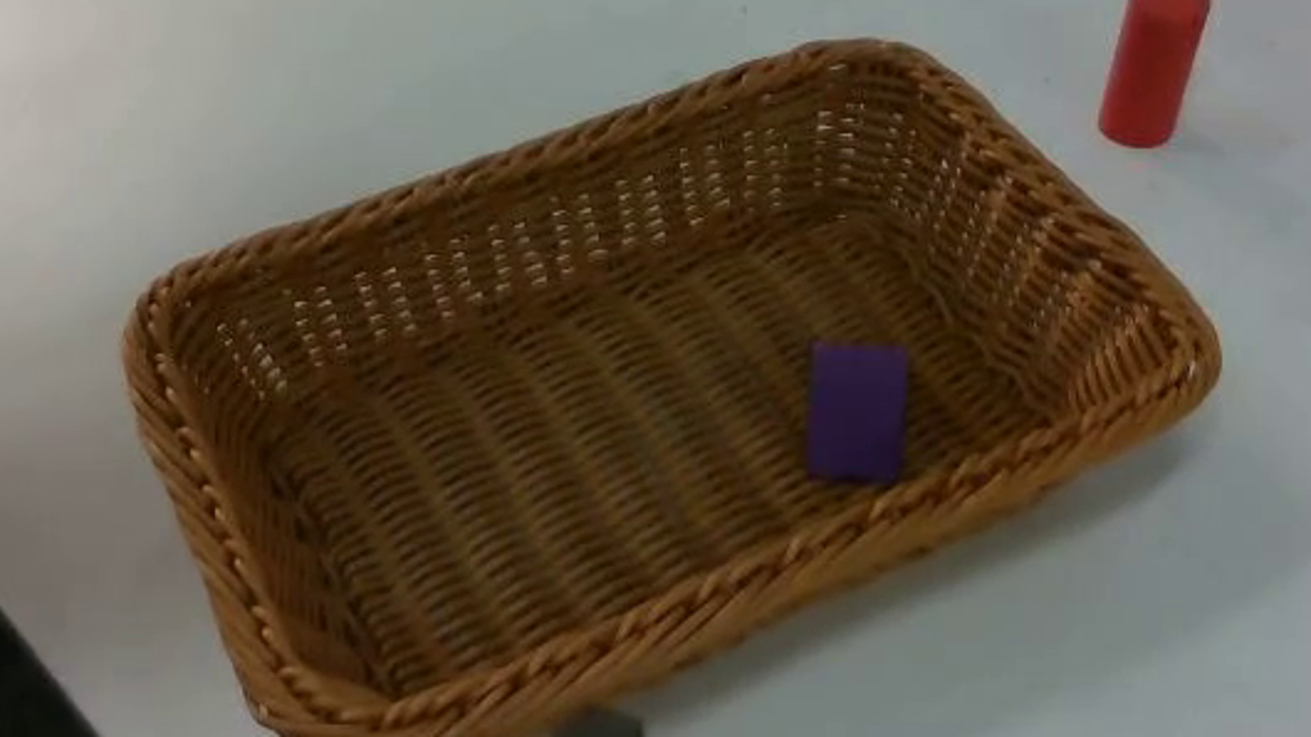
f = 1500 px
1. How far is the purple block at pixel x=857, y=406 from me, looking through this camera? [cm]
46.9 centimetres
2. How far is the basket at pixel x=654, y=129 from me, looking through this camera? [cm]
52.1 centimetres
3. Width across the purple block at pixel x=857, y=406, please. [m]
0.029 metres
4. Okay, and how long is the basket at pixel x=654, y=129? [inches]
11.7 inches
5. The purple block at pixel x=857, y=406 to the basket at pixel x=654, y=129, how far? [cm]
12.6 centimetres
